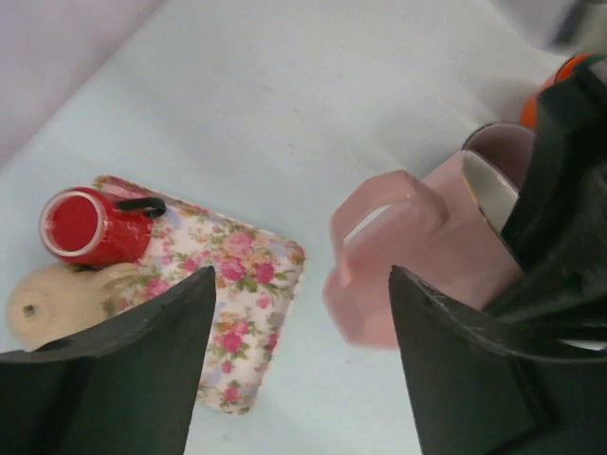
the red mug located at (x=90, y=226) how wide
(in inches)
3.2
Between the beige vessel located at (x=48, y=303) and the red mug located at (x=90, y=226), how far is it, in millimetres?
89
